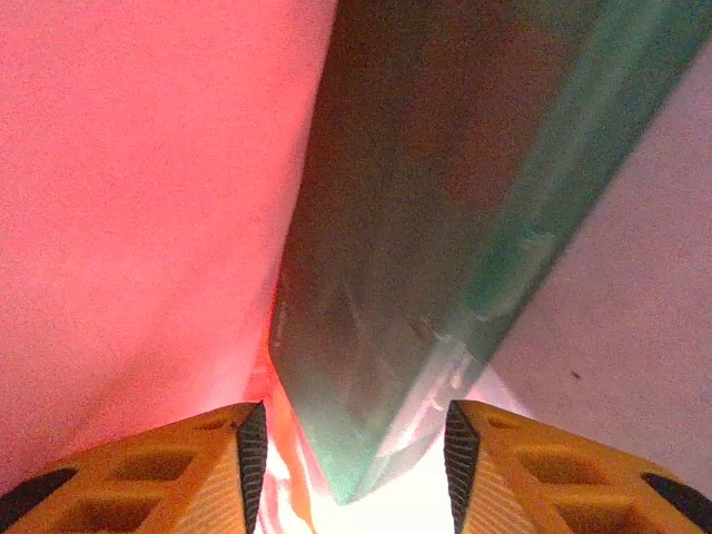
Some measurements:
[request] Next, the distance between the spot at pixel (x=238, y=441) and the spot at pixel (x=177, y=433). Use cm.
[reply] 1.1 centimeters
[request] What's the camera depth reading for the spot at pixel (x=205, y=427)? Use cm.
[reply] 7.9 centimeters
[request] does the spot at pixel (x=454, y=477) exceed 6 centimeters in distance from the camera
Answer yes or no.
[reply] yes
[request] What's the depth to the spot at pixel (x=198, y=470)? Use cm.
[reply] 6.4 centimeters
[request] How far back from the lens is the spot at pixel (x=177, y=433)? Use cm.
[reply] 7.6 centimeters
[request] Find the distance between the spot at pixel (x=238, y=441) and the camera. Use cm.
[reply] 7.8 centimeters
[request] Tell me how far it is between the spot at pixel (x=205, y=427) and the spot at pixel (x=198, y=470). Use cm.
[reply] 1.5 centimeters
